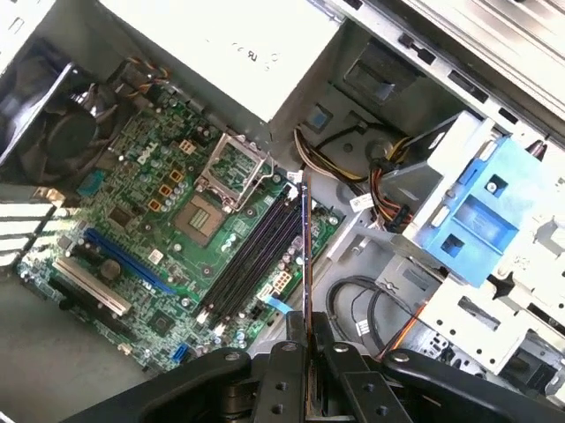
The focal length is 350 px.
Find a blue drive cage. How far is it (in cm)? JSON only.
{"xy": [497, 189], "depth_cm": 20.7}
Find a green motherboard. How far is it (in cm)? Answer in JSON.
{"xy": [173, 269], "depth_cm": 35.7}
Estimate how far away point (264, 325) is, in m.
0.365
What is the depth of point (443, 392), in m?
0.093
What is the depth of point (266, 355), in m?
0.118
